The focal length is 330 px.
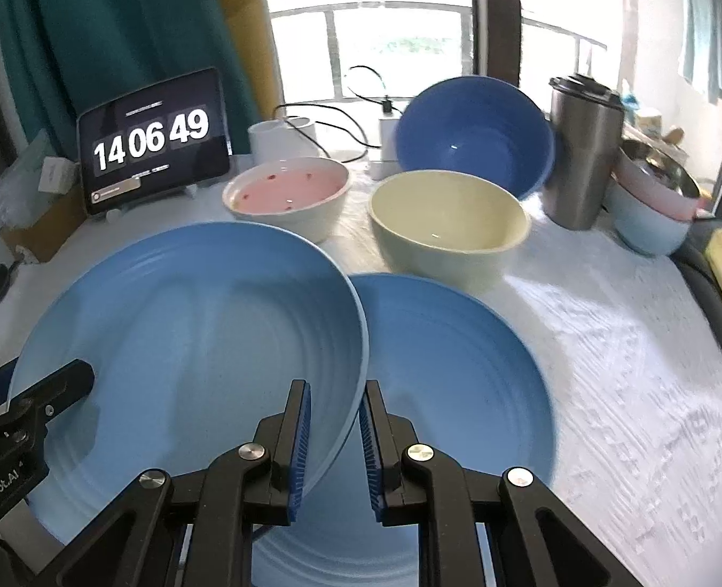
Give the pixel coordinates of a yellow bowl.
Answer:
(447, 221)

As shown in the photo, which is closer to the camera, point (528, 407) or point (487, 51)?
point (528, 407)

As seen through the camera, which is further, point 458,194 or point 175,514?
point 458,194

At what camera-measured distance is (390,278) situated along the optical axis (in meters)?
0.21

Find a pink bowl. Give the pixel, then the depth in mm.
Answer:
(290, 194), 338 mm

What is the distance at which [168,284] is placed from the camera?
17.8cm

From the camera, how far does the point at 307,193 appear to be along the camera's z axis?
1.123 feet

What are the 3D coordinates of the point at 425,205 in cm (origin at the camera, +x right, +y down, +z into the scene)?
(5.9, -7.9, 28.6)

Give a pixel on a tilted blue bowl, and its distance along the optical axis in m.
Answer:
[474,135], 0.349 m

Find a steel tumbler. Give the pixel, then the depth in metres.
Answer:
[586, 151], 0.269 metres

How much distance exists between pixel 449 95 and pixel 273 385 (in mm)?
351

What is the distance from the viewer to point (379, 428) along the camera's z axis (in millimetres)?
88

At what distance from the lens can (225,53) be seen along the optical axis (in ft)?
1.09

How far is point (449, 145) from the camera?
35.4 centimetres

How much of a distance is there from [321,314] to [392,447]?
3.42 inches

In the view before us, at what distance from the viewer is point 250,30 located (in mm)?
314

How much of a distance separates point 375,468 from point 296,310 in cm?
10.7

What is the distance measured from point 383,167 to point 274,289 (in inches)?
11.20

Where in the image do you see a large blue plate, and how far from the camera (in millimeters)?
(199, 360), 163 millimeters

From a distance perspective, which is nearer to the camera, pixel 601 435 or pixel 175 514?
pixel 175 514

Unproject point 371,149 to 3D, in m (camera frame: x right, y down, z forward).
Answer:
(0.017, -0.199, 0.425)

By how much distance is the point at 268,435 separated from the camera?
8.5cm
